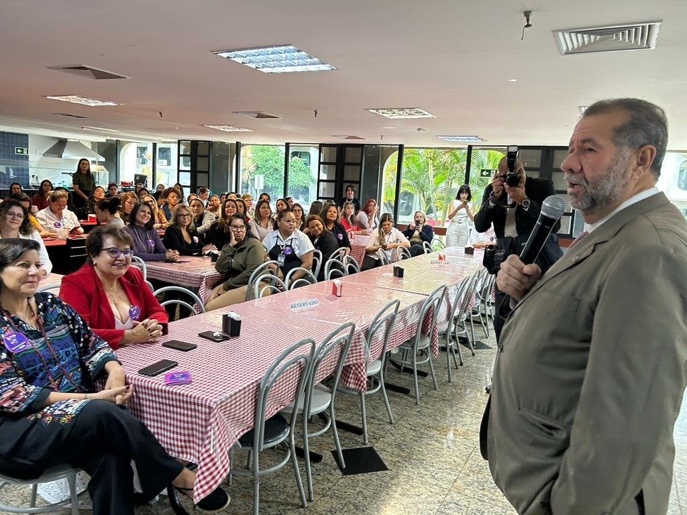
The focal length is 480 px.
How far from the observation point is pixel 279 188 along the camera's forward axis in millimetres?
15773

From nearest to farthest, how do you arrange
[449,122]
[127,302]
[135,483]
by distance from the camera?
1. [135,483]
2. [127,302]
3. [449,122]

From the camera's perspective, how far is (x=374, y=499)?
2.47 m

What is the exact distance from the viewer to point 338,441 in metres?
2.76

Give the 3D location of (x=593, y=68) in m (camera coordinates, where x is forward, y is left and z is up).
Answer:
(4.02, -2.09, 1.59)

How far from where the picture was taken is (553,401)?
1.10 meters

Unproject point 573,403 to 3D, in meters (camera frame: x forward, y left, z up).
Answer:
(1.07, -0.51, -0.32)

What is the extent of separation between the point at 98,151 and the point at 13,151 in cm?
380

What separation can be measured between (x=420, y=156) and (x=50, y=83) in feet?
29.8

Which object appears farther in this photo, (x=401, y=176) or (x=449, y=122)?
(x=401, y=176)

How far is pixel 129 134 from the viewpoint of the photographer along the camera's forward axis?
50.1 feet

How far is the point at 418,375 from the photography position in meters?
4.29

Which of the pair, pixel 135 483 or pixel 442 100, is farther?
pixel 442 100

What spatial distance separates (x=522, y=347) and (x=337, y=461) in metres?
1.97

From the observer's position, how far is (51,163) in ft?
54.7

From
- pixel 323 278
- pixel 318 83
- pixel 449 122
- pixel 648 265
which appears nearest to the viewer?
pixel 648 265

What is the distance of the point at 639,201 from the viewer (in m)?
1.11

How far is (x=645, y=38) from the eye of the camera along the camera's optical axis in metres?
3.18

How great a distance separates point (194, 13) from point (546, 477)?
10.9ft

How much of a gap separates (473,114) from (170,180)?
14.4 m

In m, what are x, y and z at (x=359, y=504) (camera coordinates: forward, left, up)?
(2.43, -0.08, -1.25)

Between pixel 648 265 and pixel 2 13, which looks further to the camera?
pixel 2 13

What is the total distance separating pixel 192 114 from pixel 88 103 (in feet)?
5.56
